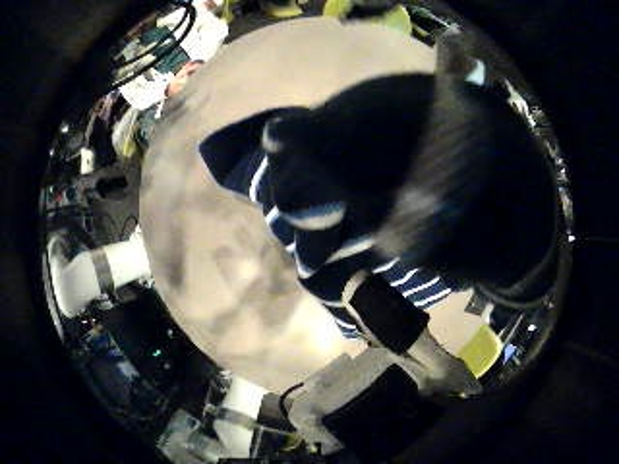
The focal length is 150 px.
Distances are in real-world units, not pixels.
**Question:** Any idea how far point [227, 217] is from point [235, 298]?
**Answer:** about 10.9 centimetres

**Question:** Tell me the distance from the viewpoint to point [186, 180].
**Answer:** about 16.1 centimetres

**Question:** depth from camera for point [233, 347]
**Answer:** about 18.9 centimetres

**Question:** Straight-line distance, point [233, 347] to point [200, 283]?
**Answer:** about 12.7 centimetres

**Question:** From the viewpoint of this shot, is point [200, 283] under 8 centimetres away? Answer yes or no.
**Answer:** no

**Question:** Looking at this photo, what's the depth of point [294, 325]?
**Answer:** about 17.4 centimetres

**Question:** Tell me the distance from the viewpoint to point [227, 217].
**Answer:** about 16.3 centimetres

